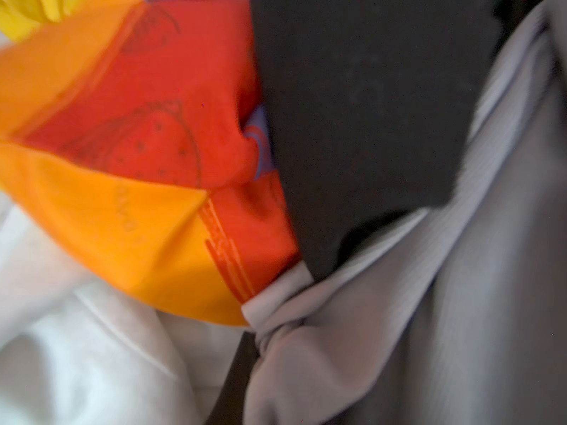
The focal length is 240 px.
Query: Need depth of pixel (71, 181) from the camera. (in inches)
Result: About 2 inches
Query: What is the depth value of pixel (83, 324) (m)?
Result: About 0.07 meters
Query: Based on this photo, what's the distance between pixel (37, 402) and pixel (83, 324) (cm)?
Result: About 2 centimeters
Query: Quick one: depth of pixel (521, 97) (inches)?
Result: About 3 inches
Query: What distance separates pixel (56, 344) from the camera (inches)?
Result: About 3 inches
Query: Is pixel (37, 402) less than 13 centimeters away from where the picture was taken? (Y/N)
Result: Y
